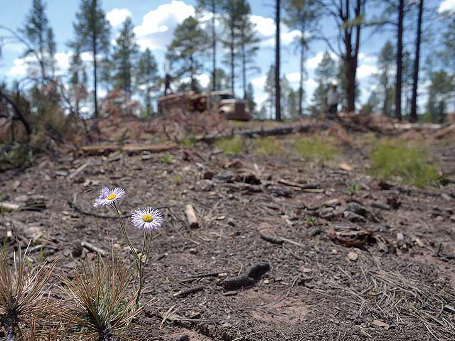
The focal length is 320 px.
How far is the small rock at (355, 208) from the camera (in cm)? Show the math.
Endpoints: (346, 204), (368, 212)
Actual size ≈ 17.3 cm
Size in the image = √((368 − 346)² + (212 − 204)²) = 23 px
Depth = focal length × actual size ÷ size in the image = 320 × 17.3 ÷ 23 = 240.7 cm
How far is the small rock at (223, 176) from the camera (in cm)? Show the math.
Endpoints: (213, 176), (236, 176)
Actual size ≈ 22.2 cm
Size in the image = 236 − 213 = 23 px
Depth = focal length × actual size ÷ size in the image = 320 × 22.2 ÷ 23 = 308.9 cm
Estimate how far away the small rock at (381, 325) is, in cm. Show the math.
Endpoints: (372, 321), (389, 328)
Actual size ≈ 7.3 cm
Size in the image = √((389 − 372)² + (328 − 321)²) = 18 px
Depth = focal length × actual size ÷ size in the image = 320 × 7.3 ÷ 18 = 129.8 cm
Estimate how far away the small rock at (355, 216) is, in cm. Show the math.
Endpoints: (343, 212), (364, 221)
Actual size ≈ 16.7 cm
Size in the image = √((364 − 343)² + (221 − 212)²) = 23 px
Depth = focal length × actual size ÷ size in the image = 320 × 16.7 ÷ 23 = 232.3 cm
